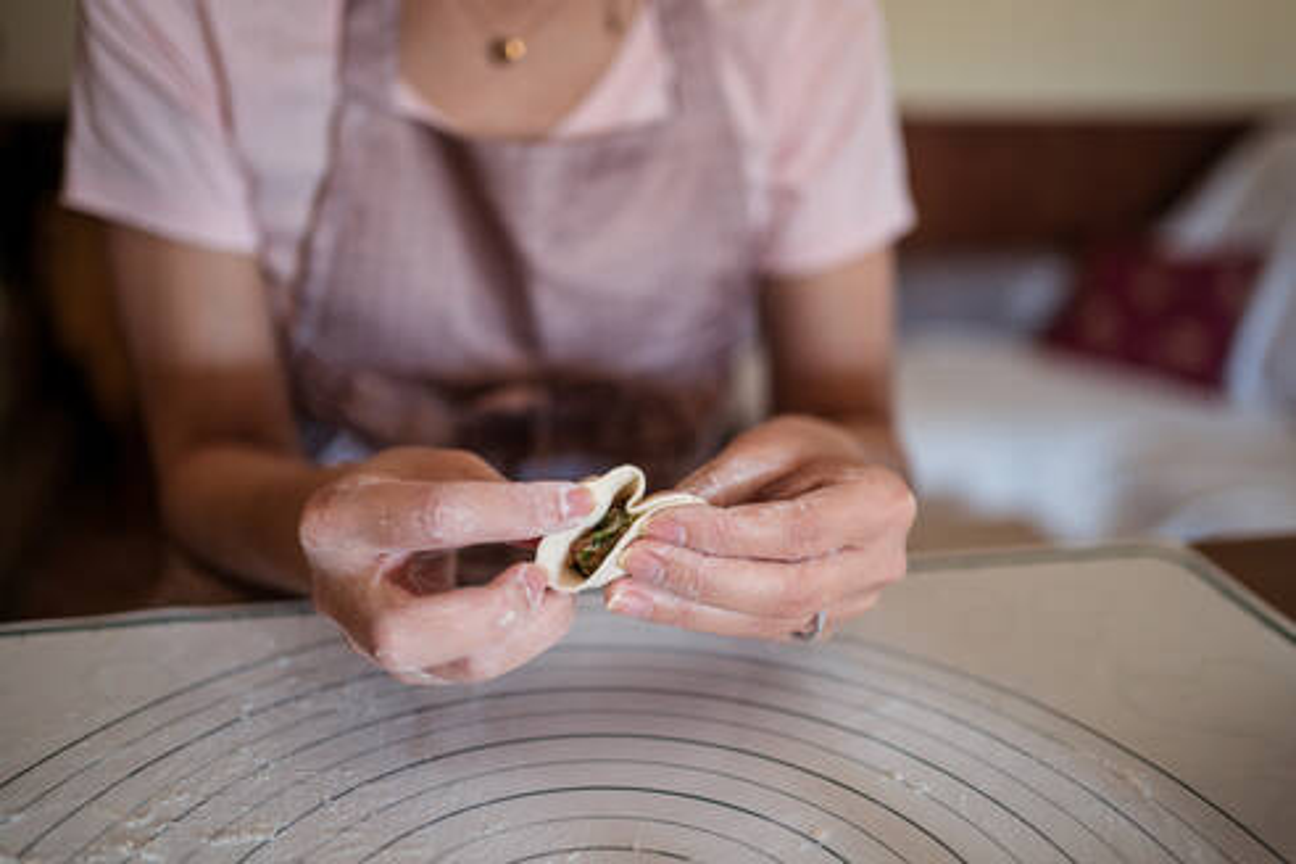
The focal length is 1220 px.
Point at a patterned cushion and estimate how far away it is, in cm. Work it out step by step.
Pixel: (1157, 309)
Endpoints: (1054, 320), (1249, 298)
Size in the image = √((1249 - 1054)² + (320 - 298)²) = 196 px
Physical size ≈ 36.0 cm
Distance from the camera = focal length · physical size / size in the image = 1220 · 36.0 / 196 = 224.1 cm
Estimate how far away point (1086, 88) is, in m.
2.472
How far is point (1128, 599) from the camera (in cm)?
81.8
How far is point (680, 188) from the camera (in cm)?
105.9
